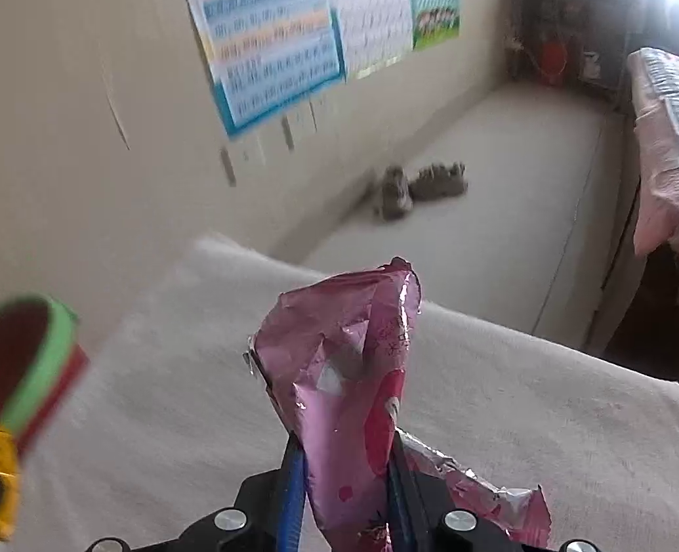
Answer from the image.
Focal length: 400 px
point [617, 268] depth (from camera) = 67.5 cm
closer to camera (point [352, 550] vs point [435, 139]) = point [352, 550]
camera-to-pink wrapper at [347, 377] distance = 11.0 cm
